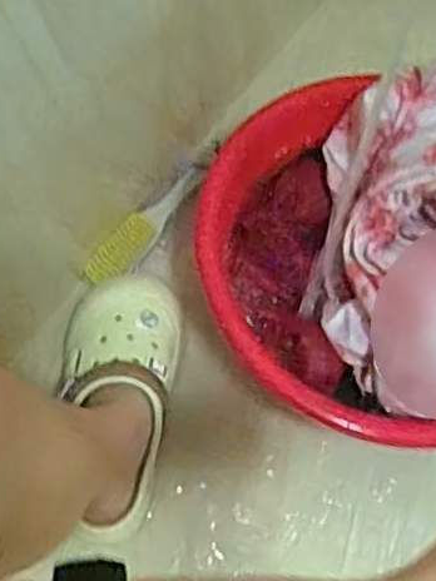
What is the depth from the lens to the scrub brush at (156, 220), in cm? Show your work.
Edge pixels: (221, 144), (89, 284)
Actual span parallel to the image plane: about 20.8 cm
Span in the image = sqrt((221 - 89)^2 + (284 - 144)^2) = 192 px
Focal length: about 780 px
Depth = focal length * actual span / span in the image = 780 * 20.8 / 192 = 84.5 cm
